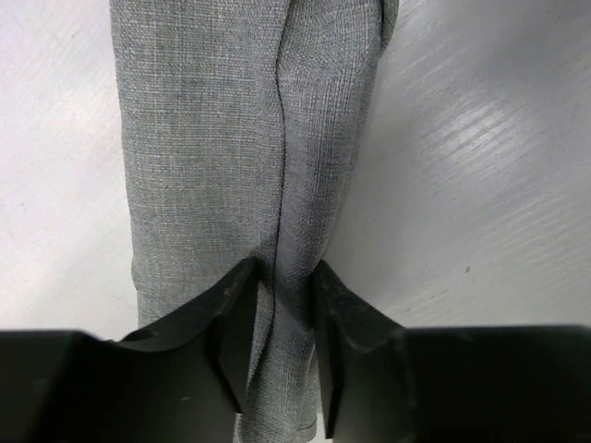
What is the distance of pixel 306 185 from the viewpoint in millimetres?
123

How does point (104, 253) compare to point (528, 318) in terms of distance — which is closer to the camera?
point (528, 318)

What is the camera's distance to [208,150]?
0.134m

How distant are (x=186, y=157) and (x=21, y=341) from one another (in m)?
0.108

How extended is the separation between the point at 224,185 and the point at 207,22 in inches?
2.19

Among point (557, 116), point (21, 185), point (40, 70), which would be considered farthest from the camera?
point (21, 185)

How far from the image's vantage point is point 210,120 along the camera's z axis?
13.0cm

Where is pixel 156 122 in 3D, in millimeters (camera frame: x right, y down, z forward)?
(-51, -38, 129)

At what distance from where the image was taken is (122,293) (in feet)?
0.578

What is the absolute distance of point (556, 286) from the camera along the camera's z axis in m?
0.141

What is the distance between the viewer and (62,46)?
13.7cm

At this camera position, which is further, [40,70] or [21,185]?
[21,185]

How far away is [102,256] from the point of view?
0.557 ft

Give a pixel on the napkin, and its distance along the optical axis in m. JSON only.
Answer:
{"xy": [213, 138], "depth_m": 0.133}

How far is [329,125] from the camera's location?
11.5cm

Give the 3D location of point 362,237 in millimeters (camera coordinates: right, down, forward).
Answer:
(26, 4, 146)

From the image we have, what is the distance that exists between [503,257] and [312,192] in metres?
0.081

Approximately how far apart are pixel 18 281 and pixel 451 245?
0.210m
